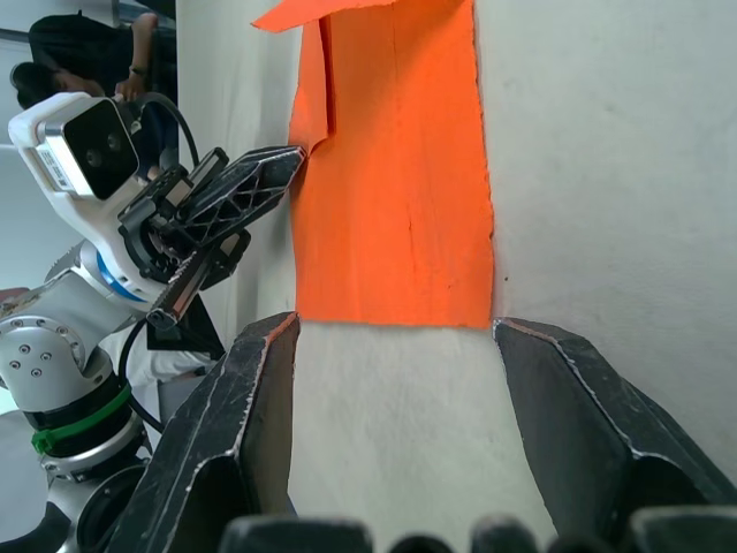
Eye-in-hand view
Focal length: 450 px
The distance between the lens and the paper located at (396,173) is 15.2 cm.
The distance from the spot at (456,88) to the paper located at (396,173) is 3.7 cm.
From the lens, the spot at (449,96) is about 12.5 cm away.
Measured from the camera, the spot at (495,264) is 11.6 cm away.
